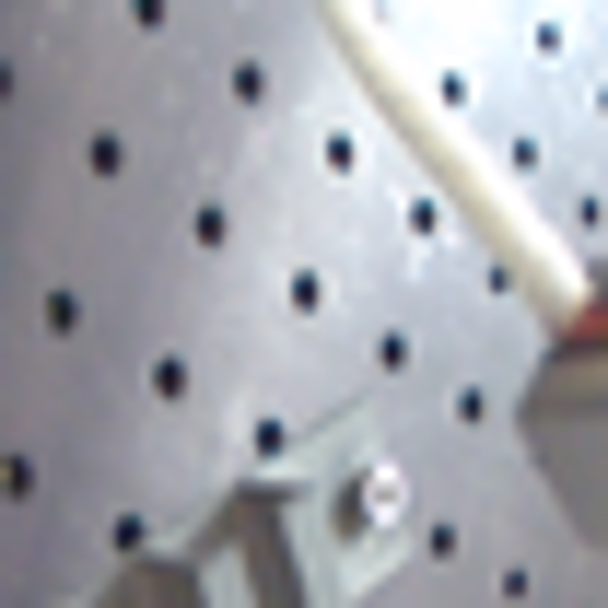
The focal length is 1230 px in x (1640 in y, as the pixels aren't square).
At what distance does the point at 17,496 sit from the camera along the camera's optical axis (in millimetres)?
225

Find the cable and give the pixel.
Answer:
(368, 52)

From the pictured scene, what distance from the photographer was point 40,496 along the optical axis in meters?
0.22

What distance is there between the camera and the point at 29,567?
21.9 cm

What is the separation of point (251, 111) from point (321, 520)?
6.6 centimetres

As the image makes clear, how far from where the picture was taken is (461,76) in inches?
11.04

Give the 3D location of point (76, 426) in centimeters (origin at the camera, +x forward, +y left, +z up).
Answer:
(22.5, 4.2, -1.7)

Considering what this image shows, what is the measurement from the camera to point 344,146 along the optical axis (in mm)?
265

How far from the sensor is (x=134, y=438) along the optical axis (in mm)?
232

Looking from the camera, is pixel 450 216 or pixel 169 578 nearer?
pixel 169 578

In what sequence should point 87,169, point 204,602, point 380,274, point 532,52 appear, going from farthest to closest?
point 532,52
point 380,274
point 87,169
point 204,602

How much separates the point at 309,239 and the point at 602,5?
104 millimetres

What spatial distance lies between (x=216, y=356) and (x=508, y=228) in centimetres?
11.2

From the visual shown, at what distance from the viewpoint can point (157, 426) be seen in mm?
235

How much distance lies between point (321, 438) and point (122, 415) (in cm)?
4.3

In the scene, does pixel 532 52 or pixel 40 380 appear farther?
pixel 532 52

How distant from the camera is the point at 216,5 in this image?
0.805 ft

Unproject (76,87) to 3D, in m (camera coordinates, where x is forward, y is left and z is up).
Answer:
(0.228, 0.043, 0.031)
